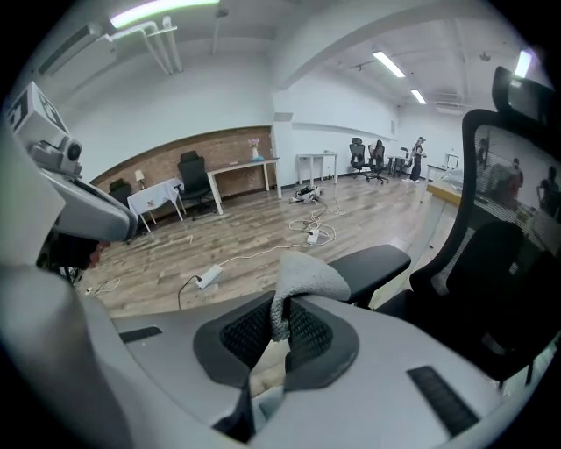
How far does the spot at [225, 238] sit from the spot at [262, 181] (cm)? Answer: Straight line: 183.1 centimeters.
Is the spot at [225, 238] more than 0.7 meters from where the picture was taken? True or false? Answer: true
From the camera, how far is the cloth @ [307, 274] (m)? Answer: I'd estimate 0.104 meters.
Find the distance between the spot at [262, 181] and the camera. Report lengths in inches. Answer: Roughly 114.7 inches.
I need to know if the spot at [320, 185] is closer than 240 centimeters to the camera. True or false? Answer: false
